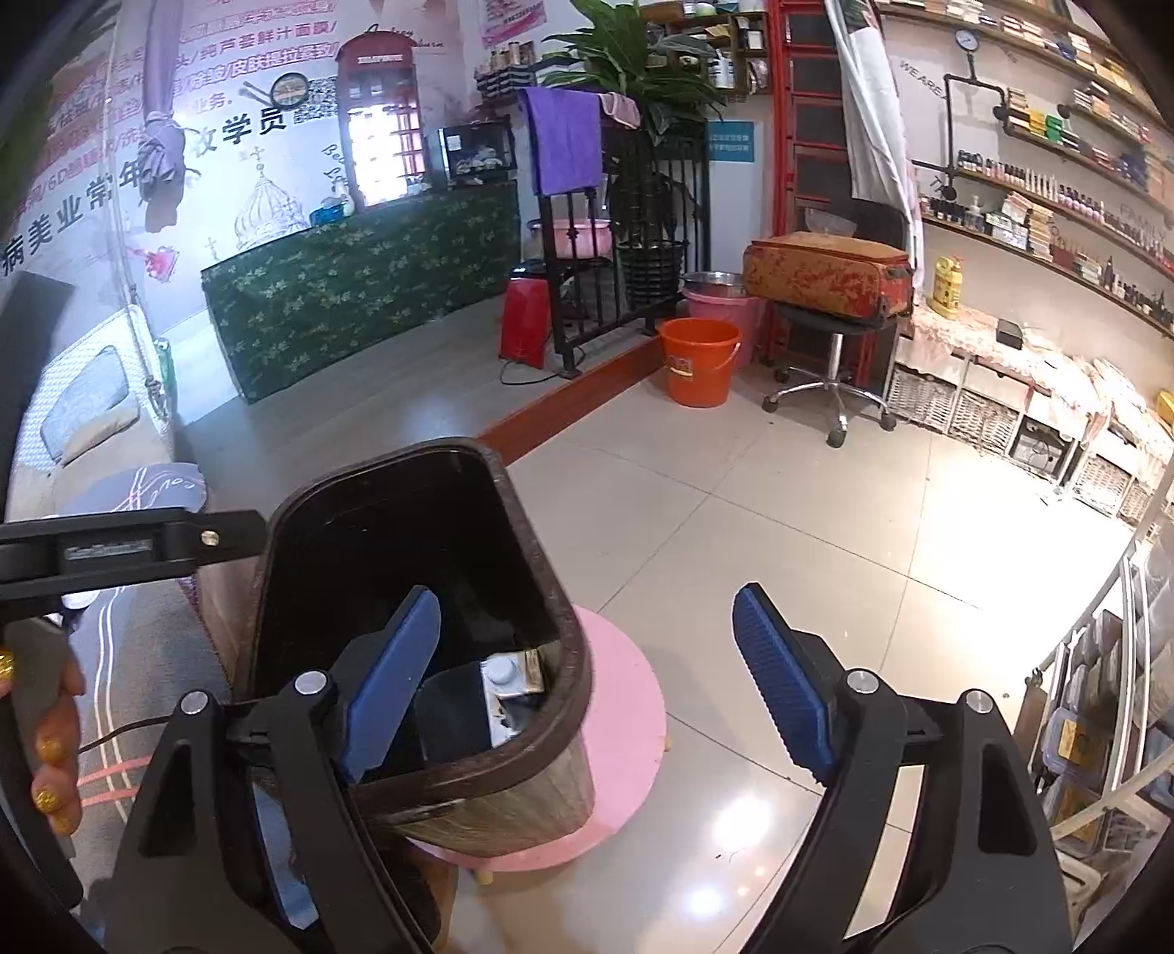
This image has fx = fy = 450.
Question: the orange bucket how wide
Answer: 259 mm

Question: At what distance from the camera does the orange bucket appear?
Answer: 1430 mm

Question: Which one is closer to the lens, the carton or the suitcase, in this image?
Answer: the carton

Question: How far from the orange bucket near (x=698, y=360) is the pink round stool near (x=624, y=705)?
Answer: 1210 mm

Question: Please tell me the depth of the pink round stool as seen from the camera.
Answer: 446 mm

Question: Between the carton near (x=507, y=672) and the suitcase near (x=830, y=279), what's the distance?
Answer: 1245 mm

